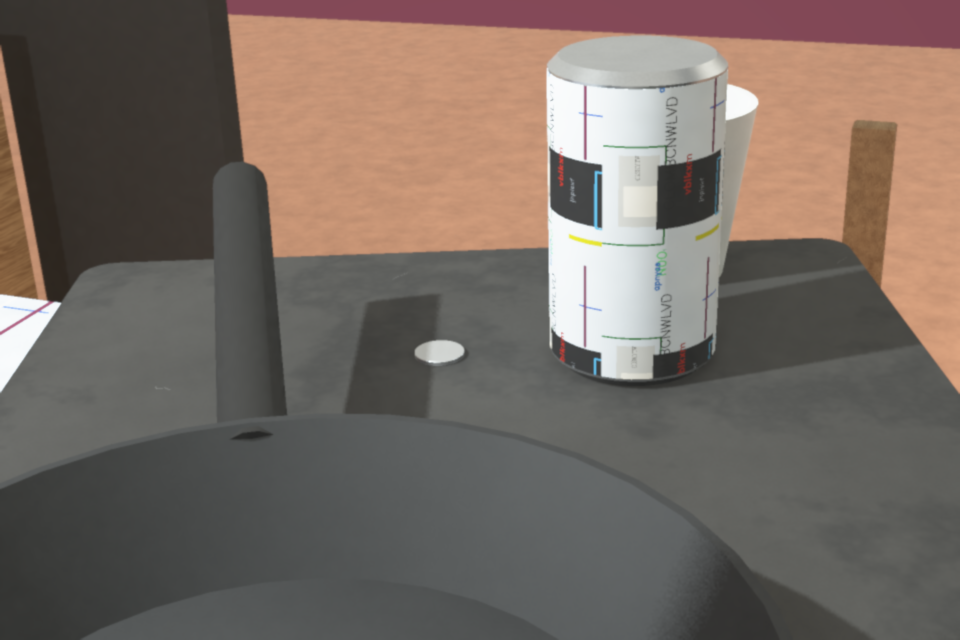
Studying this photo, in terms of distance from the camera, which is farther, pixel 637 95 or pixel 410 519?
pixel 637 95

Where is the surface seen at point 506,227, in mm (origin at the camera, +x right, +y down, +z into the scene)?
(60, -209, 2986)

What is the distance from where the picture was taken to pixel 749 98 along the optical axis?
0.581 m

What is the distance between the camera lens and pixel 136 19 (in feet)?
6.256

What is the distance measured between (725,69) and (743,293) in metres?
0.139

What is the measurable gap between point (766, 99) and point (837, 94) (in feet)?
0.718

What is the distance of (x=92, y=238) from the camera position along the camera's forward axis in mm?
2100

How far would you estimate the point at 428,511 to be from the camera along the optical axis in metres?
0.389

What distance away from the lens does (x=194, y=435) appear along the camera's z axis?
15.44 inches

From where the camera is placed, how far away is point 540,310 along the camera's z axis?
22.63 inches

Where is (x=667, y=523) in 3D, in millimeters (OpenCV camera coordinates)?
(49, 53, 345)

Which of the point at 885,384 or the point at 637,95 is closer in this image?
the point at 637,95

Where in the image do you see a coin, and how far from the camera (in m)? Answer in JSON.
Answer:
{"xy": [439, 353], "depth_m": 0.534}

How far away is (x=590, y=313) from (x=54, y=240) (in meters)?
1.792

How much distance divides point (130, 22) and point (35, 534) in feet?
5.462

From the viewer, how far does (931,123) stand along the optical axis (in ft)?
11.880

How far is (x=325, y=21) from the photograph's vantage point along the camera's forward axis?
5.139 meters
